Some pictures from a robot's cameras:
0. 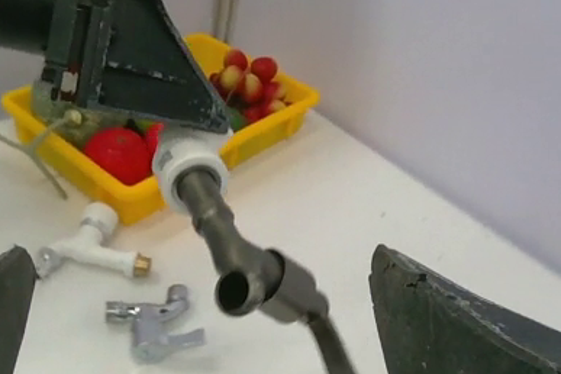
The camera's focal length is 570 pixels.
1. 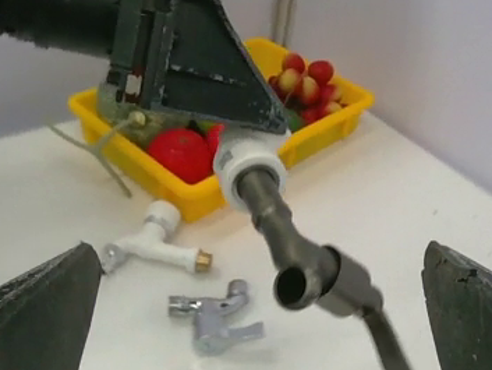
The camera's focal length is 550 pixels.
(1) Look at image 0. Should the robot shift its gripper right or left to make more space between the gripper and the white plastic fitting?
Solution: right
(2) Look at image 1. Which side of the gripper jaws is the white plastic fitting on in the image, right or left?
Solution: left
